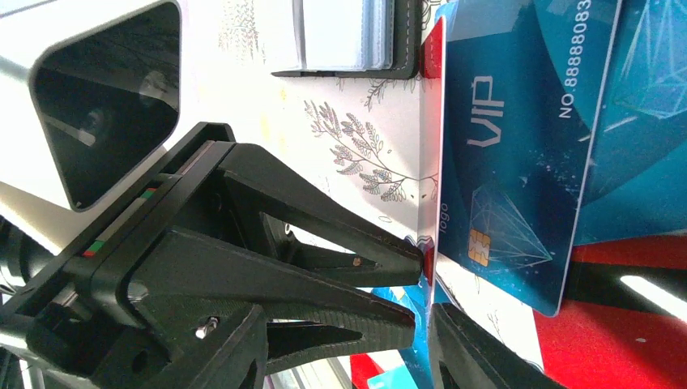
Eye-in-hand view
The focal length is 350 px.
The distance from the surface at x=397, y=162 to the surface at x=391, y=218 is 2.7 cm.
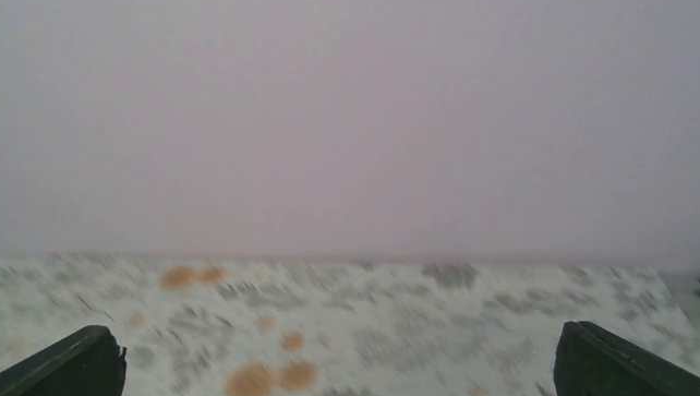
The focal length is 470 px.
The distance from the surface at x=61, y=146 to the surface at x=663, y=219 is 61.6 cm.
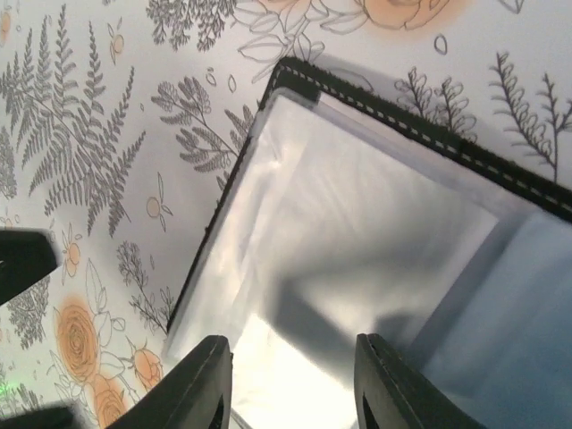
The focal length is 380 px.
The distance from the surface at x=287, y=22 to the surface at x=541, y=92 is 7.0 cm.
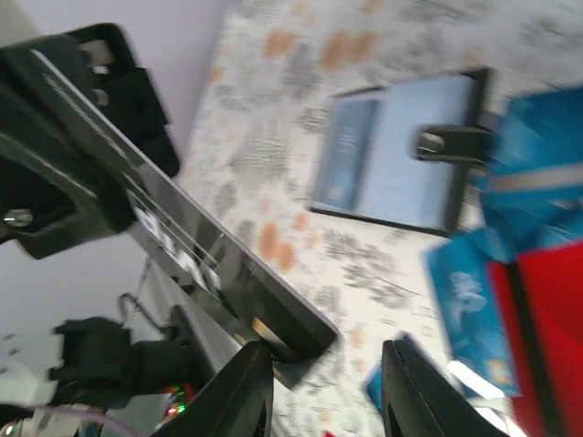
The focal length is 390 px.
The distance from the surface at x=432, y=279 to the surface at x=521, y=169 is 8.0 cm.
